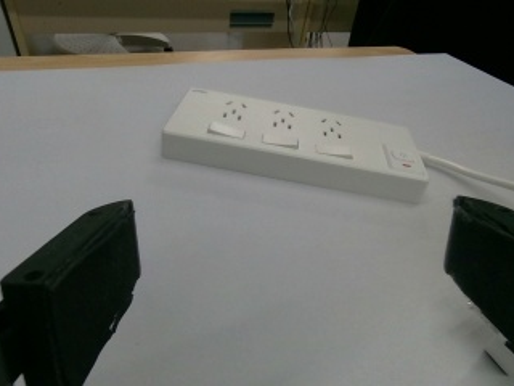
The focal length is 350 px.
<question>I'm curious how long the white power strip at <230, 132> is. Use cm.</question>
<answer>around 20.9 centimetres</answer>
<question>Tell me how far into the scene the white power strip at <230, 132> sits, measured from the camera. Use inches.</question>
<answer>11.1 inches.</answer>
